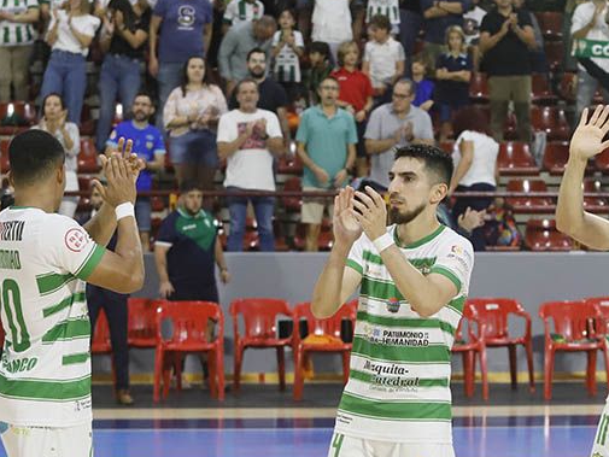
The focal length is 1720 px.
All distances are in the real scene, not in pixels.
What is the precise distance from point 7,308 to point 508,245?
40.9 ft

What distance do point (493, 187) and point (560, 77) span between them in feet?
13.0

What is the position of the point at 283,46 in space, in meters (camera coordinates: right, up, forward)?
(-0.23, 2.10, 19.93)

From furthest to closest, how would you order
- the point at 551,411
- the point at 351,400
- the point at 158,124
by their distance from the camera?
the point at 158,124 → the point at 551,411 → the point at 351,400

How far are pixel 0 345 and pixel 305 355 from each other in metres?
6.89

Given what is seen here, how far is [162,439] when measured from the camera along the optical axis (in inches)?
583

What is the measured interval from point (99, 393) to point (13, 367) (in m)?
10.8

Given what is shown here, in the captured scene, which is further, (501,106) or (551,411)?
(501,106)

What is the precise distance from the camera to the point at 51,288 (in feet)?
23.6

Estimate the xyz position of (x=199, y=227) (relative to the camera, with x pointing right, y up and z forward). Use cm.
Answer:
(-106, 1, 1755)

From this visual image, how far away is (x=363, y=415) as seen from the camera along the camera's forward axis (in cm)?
700

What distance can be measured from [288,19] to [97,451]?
288 inches

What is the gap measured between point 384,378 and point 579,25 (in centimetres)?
1400

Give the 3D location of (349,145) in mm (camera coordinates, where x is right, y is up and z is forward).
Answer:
(480, 893, 18514)

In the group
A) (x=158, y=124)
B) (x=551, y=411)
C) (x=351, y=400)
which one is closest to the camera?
(x=351, y=400)

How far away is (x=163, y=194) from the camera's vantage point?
18666mm

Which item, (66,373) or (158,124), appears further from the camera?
(158,124)

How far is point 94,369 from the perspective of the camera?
61.1ft

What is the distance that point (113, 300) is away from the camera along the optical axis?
1640cm

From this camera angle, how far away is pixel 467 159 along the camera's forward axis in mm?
17594

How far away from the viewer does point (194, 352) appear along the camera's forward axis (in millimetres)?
17814

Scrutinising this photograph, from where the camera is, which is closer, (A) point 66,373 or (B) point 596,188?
(A) point 66,373

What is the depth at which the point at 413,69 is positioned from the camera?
65.3 feet
